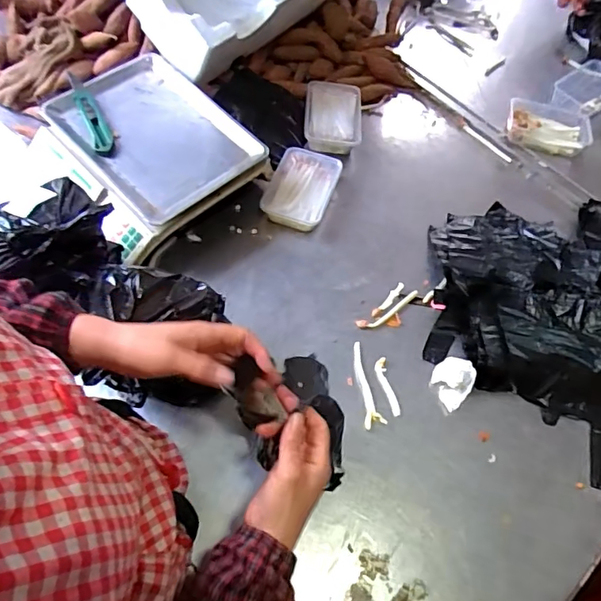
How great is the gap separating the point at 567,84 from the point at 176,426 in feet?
3.715

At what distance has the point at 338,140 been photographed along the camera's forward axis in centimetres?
95.5

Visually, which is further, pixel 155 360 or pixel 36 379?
pixel 155 360

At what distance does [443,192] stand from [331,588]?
68.7cm

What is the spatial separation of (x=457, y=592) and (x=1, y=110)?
3.615 feet

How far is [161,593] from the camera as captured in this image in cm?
41.3

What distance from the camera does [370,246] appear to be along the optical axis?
882 millimetres

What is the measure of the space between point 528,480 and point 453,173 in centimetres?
57.5

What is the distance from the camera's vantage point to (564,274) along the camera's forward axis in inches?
33.15

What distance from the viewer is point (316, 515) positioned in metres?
0.653

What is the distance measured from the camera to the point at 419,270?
846 millimetres

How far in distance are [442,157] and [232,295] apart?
0.529 metres

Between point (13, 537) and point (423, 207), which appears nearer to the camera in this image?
point (13, 537)

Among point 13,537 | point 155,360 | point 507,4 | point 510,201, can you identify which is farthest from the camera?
point 507,4

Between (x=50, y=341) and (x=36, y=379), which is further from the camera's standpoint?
(x=50, y=341)

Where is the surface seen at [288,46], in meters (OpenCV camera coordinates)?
(-0.026, -0.529, 1.045)

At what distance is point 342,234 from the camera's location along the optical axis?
90.3cm

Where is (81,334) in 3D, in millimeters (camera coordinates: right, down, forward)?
(-194, 31, 444)

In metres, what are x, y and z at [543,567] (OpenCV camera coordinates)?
(0.305, 0.335, 0.630)

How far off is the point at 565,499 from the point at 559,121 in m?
0.750

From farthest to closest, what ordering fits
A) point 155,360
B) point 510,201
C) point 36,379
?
1. point 510,201
2. point 155,360
3. point 36,379

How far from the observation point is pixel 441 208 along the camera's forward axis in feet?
3.025

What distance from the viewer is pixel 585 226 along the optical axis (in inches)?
36.32
